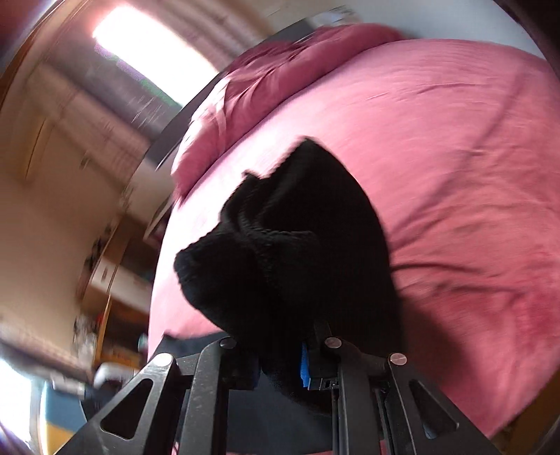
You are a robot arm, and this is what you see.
(1) Estimate the camera's range to point (355, 71). In mm, please. Tell me briefly.
Solution: Somewhere near 584 millimetres.
(2) How far does the camera sit from point (222, 163), in mm? Tell me briefly.
Solution: The camera is 872 millimetres from point (222, 163).
(3) Can you tell me whether point (155, 249) or point (439, 232) is closer to the camera? Tell me briefly.
Solution: Point (439, 232) is closer.
(4) What is the distance between the camera and point (317, 108), in mm? Tell me briefly.
Solution: About 560 millimetres.
(5) Tell me the distance between the camera and point (170, 290). In mm, please. Tell me briefly.
Solution: It's roughly 534 millimetres from the lens.
(6) Give me the range from the camera to point (124, 336). In mm, please. Tell me briefly.
Solution: 1246 millimetres from the camera.
